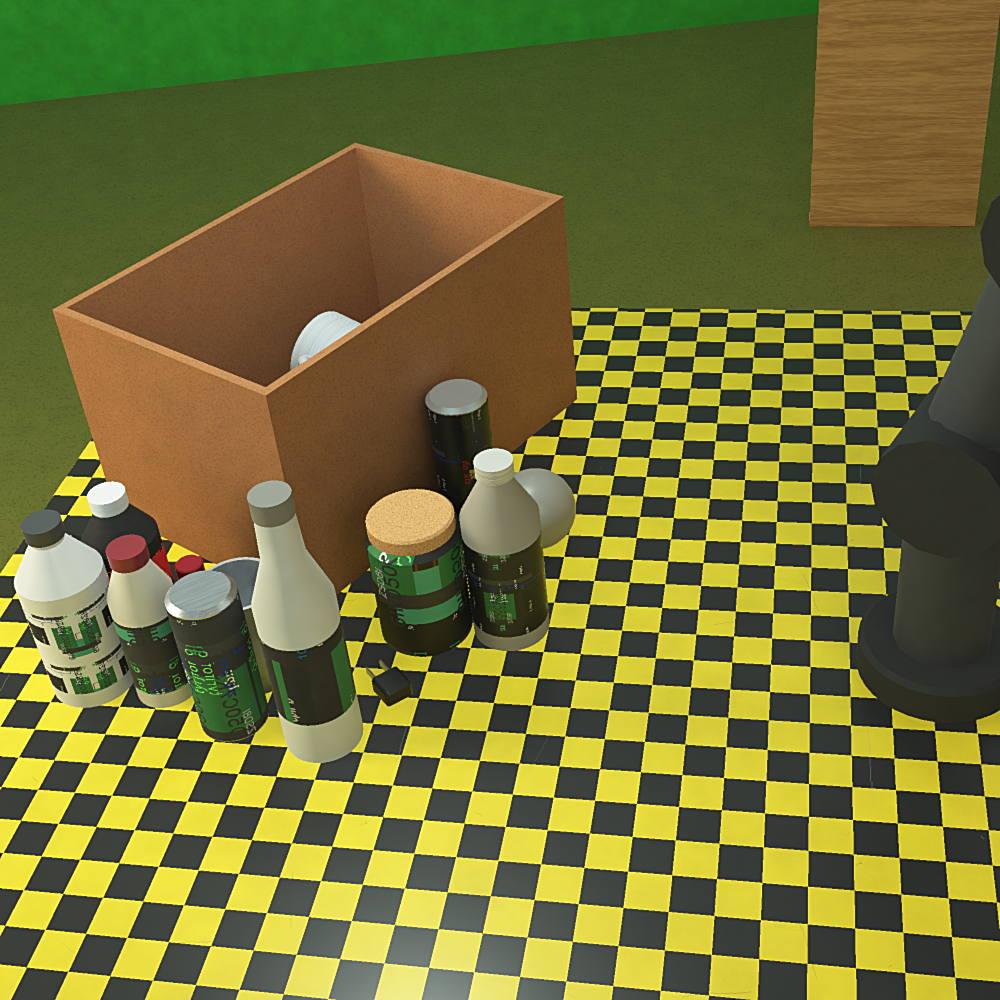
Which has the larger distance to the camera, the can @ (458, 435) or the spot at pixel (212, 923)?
can @ (458, 435)

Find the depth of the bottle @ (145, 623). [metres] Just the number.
1.101

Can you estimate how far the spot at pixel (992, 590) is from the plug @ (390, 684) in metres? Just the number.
0.452

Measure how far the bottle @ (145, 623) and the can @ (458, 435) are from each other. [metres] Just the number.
0.304

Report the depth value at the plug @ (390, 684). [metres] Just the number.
1.129

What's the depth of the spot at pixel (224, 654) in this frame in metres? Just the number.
1.062

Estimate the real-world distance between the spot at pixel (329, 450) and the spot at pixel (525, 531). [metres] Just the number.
0.184

